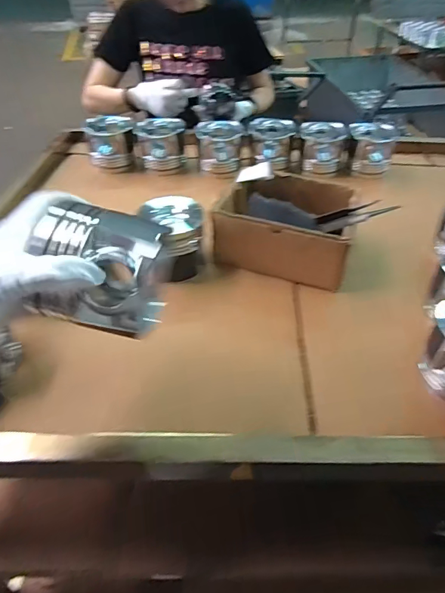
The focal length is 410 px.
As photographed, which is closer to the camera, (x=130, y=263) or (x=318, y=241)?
(x=130, y=263)

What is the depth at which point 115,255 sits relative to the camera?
305mm

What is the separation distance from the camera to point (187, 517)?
23.81 inches

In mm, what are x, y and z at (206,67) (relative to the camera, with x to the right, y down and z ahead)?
(-47, -660, 1096)

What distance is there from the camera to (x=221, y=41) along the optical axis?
109.0 centimetres

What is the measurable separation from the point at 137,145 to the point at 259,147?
0.24m

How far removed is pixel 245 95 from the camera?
1.21 metres

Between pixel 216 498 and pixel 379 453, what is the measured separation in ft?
0.91

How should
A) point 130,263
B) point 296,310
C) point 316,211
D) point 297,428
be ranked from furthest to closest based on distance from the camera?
point 316,211 → point 296,310 → point 297,428 → point 130,263

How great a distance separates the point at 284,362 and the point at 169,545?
28.8 centimetres

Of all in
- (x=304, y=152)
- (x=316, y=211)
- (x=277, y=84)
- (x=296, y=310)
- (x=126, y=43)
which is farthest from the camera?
(x=277, y=84)

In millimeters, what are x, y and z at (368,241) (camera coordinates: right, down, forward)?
(234, -92, 634)

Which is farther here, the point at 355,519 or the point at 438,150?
the point at 438,150

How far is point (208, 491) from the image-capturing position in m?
0.61

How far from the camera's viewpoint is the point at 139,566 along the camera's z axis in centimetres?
58.2

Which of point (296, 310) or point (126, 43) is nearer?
point (296, 310)

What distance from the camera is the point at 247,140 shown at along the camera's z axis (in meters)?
0.81

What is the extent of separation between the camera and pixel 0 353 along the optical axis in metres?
0.48

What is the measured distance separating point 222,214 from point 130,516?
400 mm

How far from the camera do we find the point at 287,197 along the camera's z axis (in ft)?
2.12

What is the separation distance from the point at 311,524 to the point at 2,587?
1.768ft

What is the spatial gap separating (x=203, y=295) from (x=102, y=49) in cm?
95.8

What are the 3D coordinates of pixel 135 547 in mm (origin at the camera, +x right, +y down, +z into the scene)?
(-105, 302, 577)
